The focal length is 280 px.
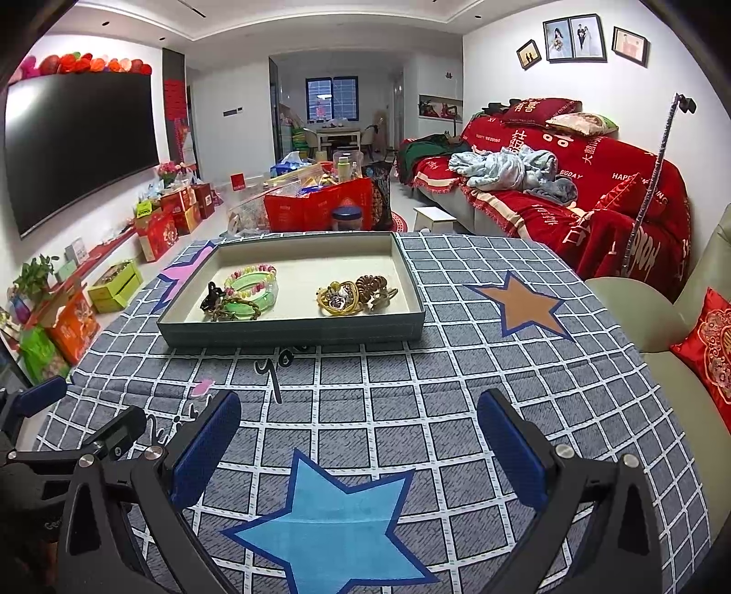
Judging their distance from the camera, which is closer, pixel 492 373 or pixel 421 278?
pixel 492 373

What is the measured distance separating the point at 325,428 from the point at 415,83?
5098 millimetres

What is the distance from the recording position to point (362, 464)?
7.14 inches

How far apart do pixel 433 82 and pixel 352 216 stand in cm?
439.8

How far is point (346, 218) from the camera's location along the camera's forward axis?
0.785 meters

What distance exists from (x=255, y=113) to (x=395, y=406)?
503.5cm

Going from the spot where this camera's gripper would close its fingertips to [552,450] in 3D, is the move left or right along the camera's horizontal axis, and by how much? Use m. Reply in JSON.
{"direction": "right", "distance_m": 0.057}

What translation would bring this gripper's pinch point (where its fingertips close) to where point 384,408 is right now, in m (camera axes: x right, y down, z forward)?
(0.020, 0.042, 0.091)

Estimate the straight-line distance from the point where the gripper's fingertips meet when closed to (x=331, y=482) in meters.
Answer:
0.094

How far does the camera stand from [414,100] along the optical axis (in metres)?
3.645

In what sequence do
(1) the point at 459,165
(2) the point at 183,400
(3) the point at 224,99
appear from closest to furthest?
(2) the point at 183,400 < (1) the point at 459,165 < (3) the point at 224,99

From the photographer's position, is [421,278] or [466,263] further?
[466,263]

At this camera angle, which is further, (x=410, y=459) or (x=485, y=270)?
(x=485, y=270)

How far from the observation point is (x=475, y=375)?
242 mm

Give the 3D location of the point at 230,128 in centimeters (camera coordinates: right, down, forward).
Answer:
(-210.7, -304.6, 357.6)

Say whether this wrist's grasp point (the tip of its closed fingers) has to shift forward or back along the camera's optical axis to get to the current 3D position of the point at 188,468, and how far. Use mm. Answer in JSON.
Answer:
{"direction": "back", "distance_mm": 65}

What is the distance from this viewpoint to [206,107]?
10.651 feet

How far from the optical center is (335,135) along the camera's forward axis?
4997 millimetres

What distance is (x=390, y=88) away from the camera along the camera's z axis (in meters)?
4.520

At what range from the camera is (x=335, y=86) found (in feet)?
14.639

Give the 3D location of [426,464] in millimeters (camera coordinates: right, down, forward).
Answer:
(50, 110, 179)

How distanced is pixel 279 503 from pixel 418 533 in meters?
0.095

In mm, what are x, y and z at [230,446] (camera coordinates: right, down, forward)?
(-101, 106, 188)

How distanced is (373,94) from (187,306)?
628.8 cm

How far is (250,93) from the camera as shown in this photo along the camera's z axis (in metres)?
3.325

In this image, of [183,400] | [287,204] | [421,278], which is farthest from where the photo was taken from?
[287,204]

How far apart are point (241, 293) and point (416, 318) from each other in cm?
21.0
